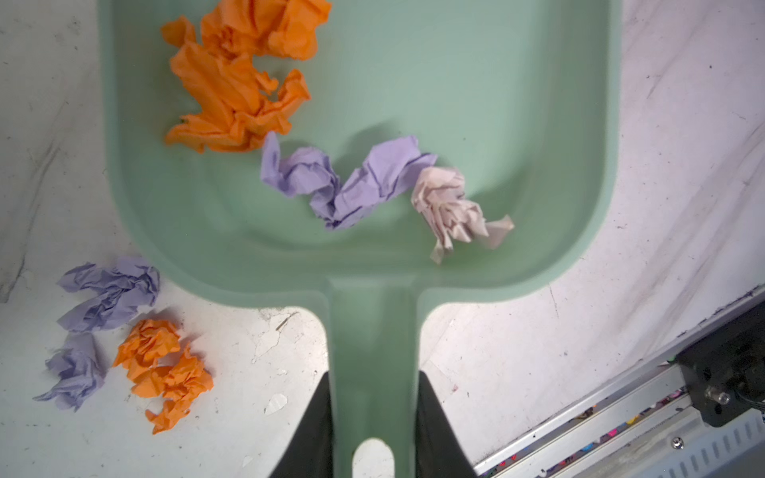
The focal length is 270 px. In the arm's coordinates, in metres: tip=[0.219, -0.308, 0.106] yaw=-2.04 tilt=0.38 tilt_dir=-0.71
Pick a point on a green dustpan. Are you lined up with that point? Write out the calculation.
Green dustpan: pixel (490, 77)
Spot straight below the gripper: (373, 391)
Error right in the picture ~ 0.044 m
Error up in the picture ~ 0.104 m
Picture right, in the arm's axes = (cos(yaw), sin(yaw)) = (cos(-2.04), sin(-2.04)) = (-0.452, -0.892)
Picture up, in the arm's axes = (-sin(yaw), cos(yaw)) = (0.892, -0.452)
Move = error right * picture right + error up * picture up = 0.044 * (-0.452, -0.892) + 0.104 * (0.892, -0.452) = (0.073, -0.086) m
New position = tip + move = (0.219, -0.308) + (0.073, -0.086) = (0.292, -0.394) m
Length of the move = sqrt(0.073**2 + (-0.086)**2) = 0.113 m
Lined up (within 0.02 m)? 0.113 >= 0.02, so no
